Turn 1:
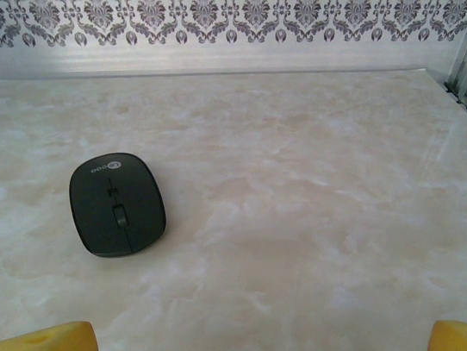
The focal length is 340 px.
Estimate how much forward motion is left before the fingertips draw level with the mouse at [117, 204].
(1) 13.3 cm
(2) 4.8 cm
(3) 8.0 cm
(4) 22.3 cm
1
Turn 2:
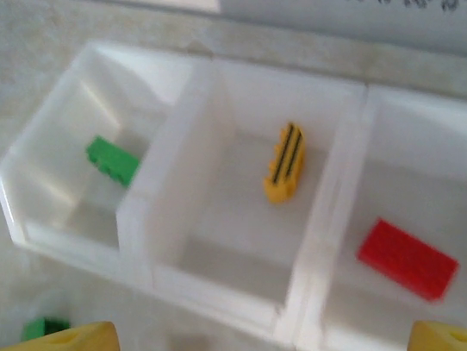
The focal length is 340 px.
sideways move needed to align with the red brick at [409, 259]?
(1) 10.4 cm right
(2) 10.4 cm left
1
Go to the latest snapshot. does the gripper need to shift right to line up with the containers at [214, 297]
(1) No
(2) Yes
1
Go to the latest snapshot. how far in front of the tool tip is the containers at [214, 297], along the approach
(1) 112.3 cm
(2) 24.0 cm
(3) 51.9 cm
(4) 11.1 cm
4
